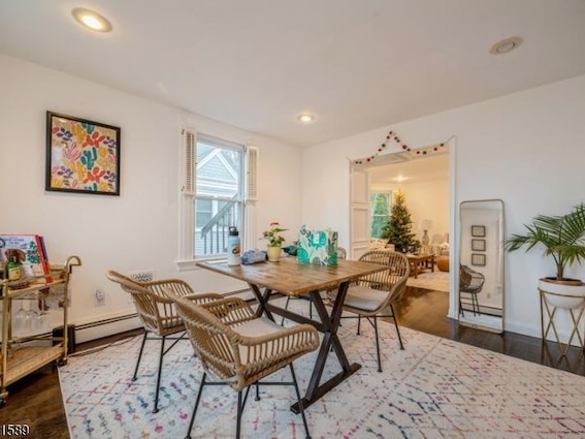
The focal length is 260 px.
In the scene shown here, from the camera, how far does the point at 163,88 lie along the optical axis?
277 centimetres

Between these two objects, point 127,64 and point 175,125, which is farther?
point 175,125

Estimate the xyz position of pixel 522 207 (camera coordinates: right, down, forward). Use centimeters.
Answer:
(243, -13, 267)

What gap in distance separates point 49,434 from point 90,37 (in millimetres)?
2594

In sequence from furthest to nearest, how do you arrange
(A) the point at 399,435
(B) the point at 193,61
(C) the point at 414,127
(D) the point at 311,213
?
(D) the point at 311,213, (C) the point at 414,127, (B) the point at 193,61, (A) the point at 399,435

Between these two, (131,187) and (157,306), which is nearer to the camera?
(157,306)

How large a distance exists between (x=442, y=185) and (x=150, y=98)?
7.62 metres

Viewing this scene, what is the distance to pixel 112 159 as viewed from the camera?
279cm

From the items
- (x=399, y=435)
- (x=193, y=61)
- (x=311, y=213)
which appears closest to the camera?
(x=399, y=435)

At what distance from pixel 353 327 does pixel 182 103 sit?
320 cm

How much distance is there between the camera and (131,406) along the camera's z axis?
5.62 ft

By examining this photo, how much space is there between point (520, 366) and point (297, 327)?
2.06m

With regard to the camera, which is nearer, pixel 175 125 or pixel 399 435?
pixel 399 435

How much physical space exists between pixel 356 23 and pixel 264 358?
215 cm

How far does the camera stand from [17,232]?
7.64ft

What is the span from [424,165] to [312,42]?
4801 mm

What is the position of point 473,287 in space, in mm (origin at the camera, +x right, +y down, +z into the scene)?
(2111, 794, 2980)

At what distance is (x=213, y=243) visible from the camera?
3698 millimetres

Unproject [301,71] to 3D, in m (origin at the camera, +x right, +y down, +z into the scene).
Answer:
(0.09, -1.34, 2.39)

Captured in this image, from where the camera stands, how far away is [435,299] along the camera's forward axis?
12.8 feet

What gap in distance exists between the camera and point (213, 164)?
12.2 ft

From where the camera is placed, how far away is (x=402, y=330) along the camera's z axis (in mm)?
2795

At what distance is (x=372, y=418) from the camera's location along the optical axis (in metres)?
1.55
